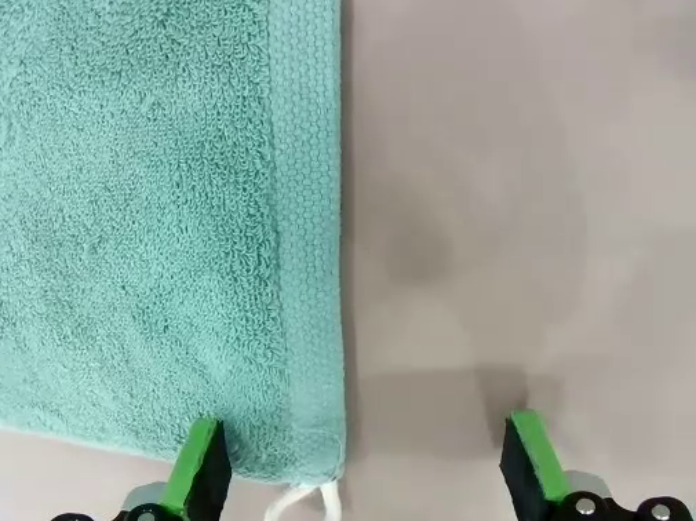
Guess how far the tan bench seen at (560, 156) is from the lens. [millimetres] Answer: 115 mm
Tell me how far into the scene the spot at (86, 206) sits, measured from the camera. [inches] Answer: 5.2 in
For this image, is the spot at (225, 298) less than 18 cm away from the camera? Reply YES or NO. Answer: YES
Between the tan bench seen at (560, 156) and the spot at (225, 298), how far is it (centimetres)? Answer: 9.5 cm
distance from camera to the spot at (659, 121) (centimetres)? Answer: 10.9 cm
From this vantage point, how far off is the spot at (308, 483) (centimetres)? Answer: 15.3 cm
